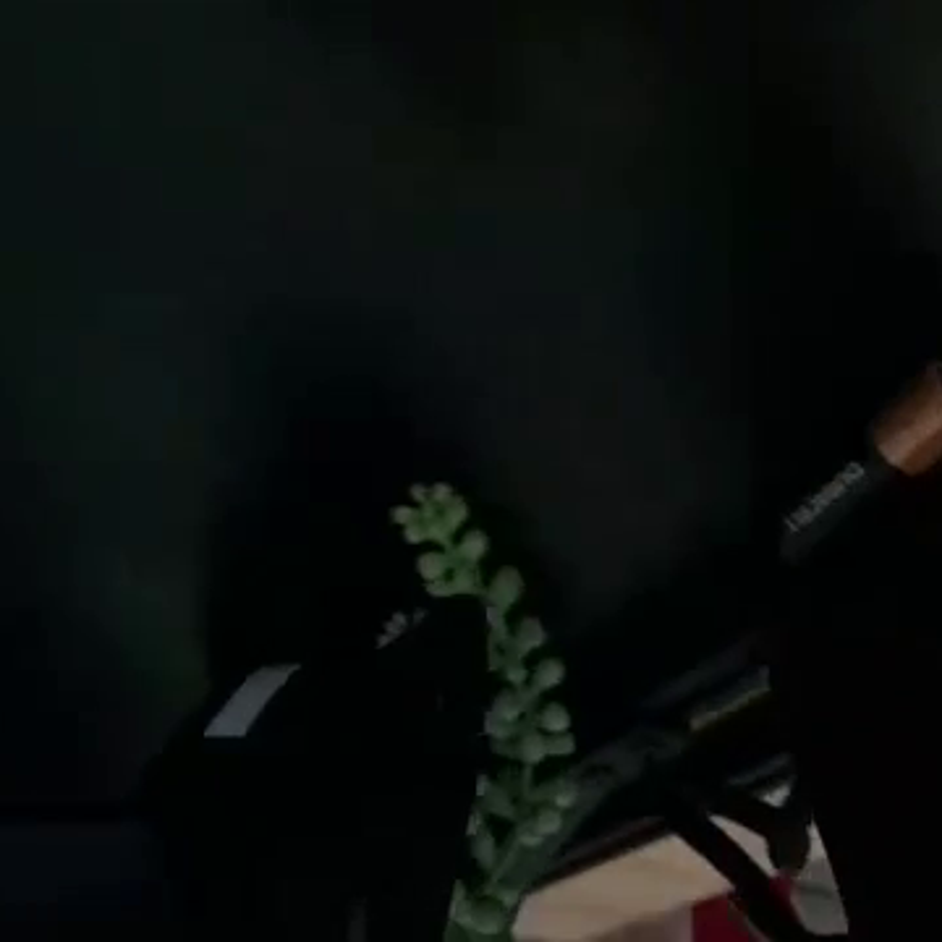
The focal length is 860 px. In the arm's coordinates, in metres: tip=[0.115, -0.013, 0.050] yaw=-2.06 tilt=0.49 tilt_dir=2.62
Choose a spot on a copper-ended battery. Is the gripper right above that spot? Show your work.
Copper-ended battery: pixel (880, 459)
Spot straight below the gripper: (614, 323)
Gap right in the image: about 0.052 m
Gap up in the image: about -0.025 m
Image right, in the arm's axes = (cos(yaw), sin(yaw)) = (cos(-2.06), sin(-2.06)) = (-0.470, -0.883)
Image up, in the arm's axes = (-sin(yaw), cos(yaw)) = (0.883, -0.470)
Move = gap right * image right + gap up * image up = 0.052 * (-0.470, -0.883) + (-0.025) * (0.883, -0.470) = (-0.047, -0.034) m
Target = tip + move = (0.115, -0.013) + (-0.047, -0.034) = (0.068, -0.047) m
Length of the move = sqrt((-0.047)^2 + (-0.034)^2) = 0.058 m
Lined up (within 0.02 m)? 0.058 >= 0.02, so no
